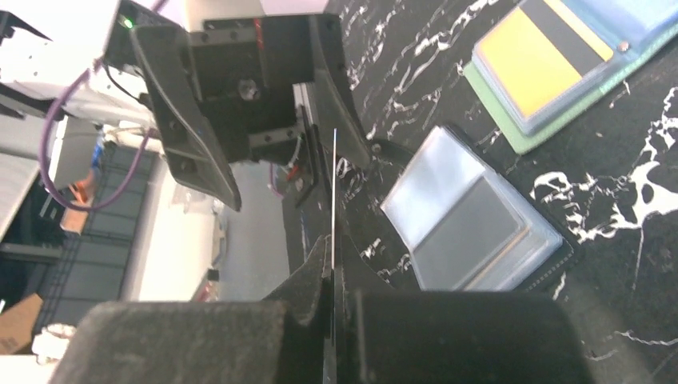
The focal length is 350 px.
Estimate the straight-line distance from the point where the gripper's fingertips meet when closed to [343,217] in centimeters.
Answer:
27.0

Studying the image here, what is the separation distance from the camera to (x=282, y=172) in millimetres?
631

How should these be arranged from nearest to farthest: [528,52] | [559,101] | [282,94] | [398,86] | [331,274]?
[331,274], [559,101], [528,52], [282,94], [398,86]

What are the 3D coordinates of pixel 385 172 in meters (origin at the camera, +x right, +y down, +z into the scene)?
(0.049, -0.025, 0.371)

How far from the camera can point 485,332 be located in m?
0.03

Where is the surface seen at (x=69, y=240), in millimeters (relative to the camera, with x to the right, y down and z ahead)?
(-1669, 277, 2122)

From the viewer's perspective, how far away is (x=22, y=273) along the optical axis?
6.877ft

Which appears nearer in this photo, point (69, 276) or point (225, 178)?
point (225, 178)

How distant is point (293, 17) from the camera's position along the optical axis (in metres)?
0.25

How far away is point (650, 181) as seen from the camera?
0.17 metres

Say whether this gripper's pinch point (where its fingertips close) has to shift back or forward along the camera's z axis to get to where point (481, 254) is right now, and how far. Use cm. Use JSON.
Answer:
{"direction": "forward", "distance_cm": 7.4}

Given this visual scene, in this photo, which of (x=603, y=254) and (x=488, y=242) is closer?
(x=603, y=254)

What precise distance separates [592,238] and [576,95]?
8.5 cm

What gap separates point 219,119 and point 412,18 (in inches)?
10.48

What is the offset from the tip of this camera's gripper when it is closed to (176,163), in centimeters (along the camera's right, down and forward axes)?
(-10.9, -4.1, 8.6)

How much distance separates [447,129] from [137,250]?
2471mm

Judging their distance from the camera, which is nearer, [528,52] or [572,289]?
[572,289]

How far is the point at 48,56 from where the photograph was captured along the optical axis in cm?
37.0

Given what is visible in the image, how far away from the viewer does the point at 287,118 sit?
283 mm

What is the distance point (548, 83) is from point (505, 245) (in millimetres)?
106

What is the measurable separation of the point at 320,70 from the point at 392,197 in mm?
132

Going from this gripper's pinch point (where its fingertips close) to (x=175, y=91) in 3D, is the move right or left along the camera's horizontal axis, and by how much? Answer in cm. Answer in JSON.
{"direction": "left", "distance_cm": 9.6}

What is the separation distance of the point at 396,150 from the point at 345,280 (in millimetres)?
289

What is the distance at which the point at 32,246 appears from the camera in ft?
7.15

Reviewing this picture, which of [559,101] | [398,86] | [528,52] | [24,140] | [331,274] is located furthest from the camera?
[24,140]

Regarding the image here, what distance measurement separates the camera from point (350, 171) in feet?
1.43

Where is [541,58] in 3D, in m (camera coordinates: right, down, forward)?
(0.132, -0.090, 0.225)
